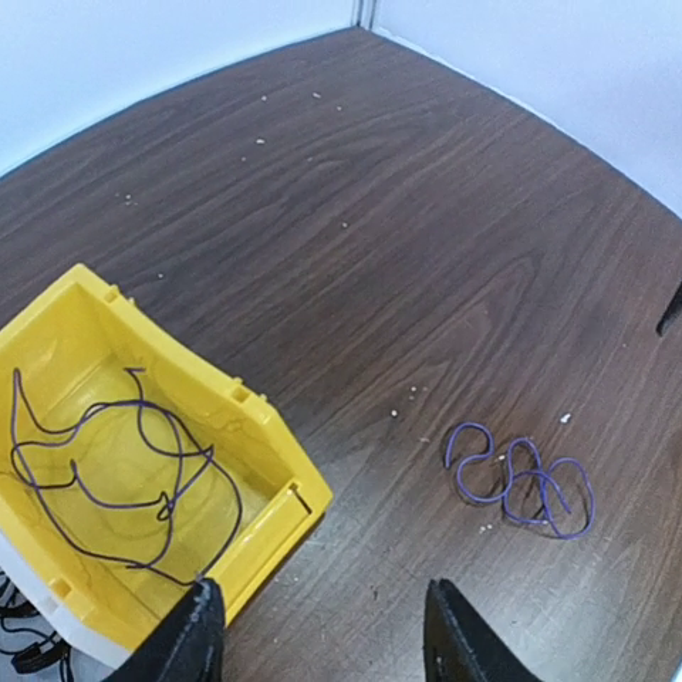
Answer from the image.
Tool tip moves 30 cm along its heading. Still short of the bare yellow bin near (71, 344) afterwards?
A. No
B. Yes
A
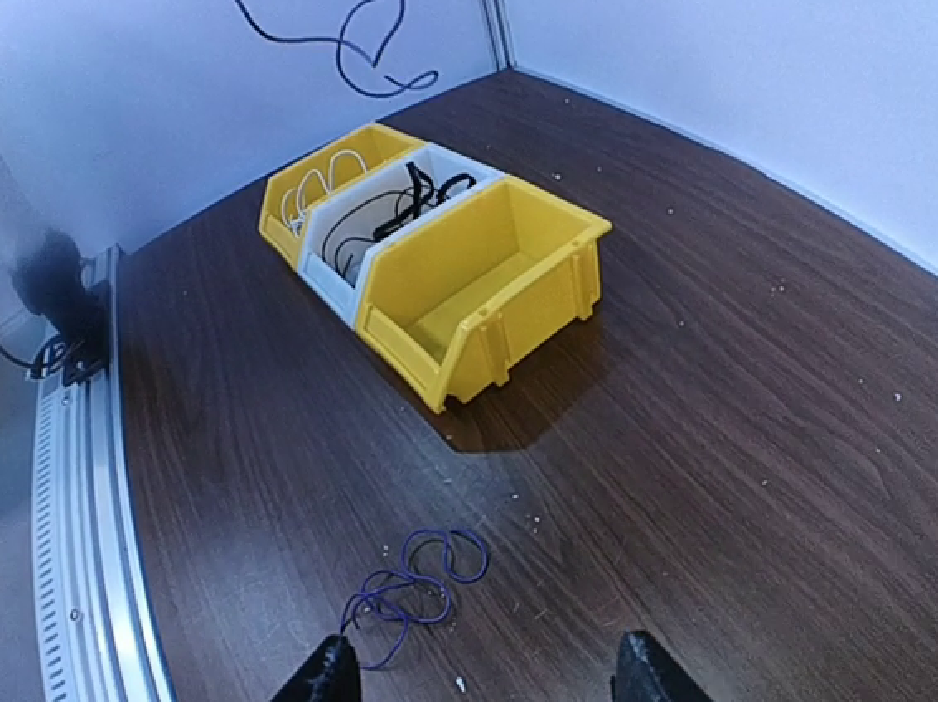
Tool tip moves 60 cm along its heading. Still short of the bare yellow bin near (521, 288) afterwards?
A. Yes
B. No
B
